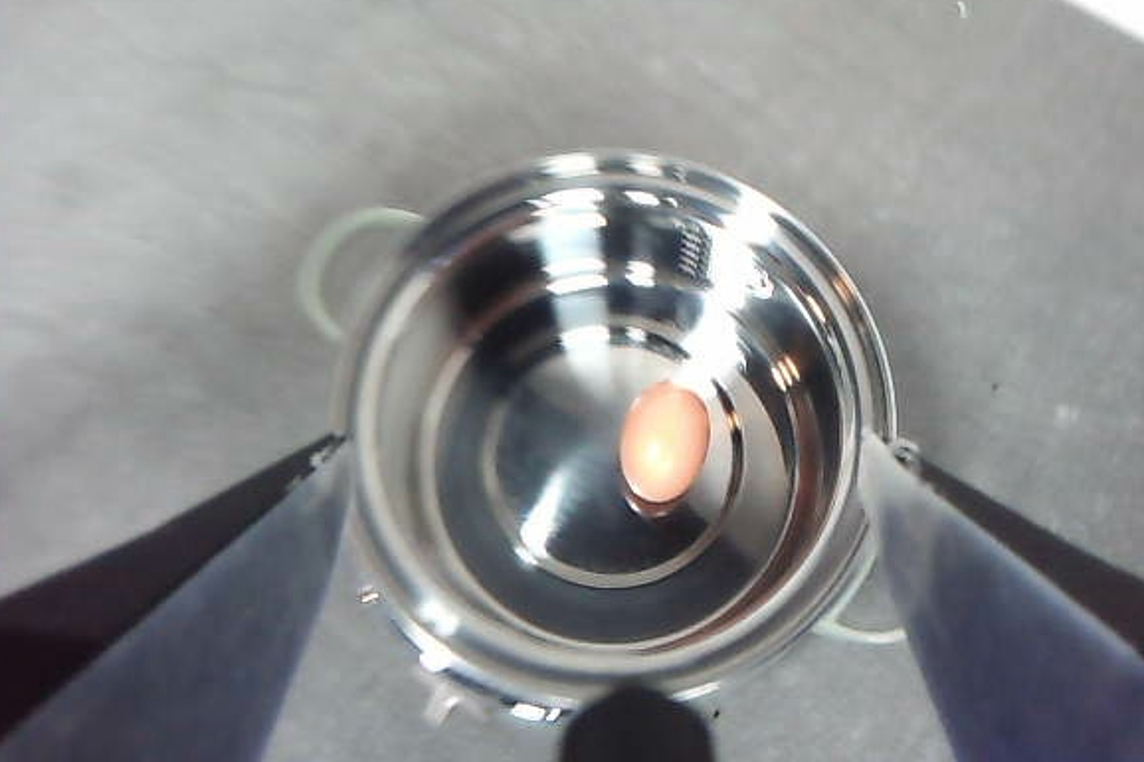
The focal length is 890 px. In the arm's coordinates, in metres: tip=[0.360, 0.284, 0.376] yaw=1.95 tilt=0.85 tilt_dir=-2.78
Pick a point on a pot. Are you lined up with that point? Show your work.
Pot: pixel (402, 468)
Where the gripper would land if lowered straight down: (602, 652)
Error right in the picture: about -0.087 m
Error up in the picture: about 0.067 m
Picture right, in the arm's axes = (cos(yaw), sin(yaw)) = (cos(1.95), sin(1.95)) = (-0.370, 0.929)
Picture up, in the arm's axes = (-sin(yaw), cos(yaw)) = (-0.929, -0.370)
Move = error right * picture right + error up * picture up = -0.087 * (-0.370, 0.929) + 0.067 * (-0.929, -0.370) = (-0.030, -0.106) m
New position = tip + move = (0.360, 0.284) + (-0.030, -0.106) = (0.330, 0.178) m
Distance to move = sqrt((-0.030)^2 + (-0.106)^2) = 0.110 m
Lined up (within 0.02 m)? 0.110 >= 0.02, so no
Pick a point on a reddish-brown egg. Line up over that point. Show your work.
Reddish-brown egg: pixel (667, 442)
Where the gripper would land if lowered straight down: (602, 652)
Error right in the picture: about 0.027 m
Error up in the picture: about 0.085 m
Picture right, in the arm's axes = (cos(yaw), sin(yaw)) = (cos(1.95), sin(1.95)) = (-0.370, 0.929)
Picture up, in the arm's axes = (-sin(yaw), cos(yaw)) = (-0.929, -0.370)
Move = error right * picture right + error up * picture up = 0.027 * (-0.370, 0.929) + 0.085 * (-0.929, -0.370) = (-0.089, -0.006) m
New position = tip + move = (0.360, 0.284) + (-0.089, -0.006) = (0.271, 0.278) m
Distance to move = sqrt((-0.089)^2 + (-0.006)^2) = 0.089 m
Lined up already (within 0.02 m)? 0.089 >= 0.02, so no
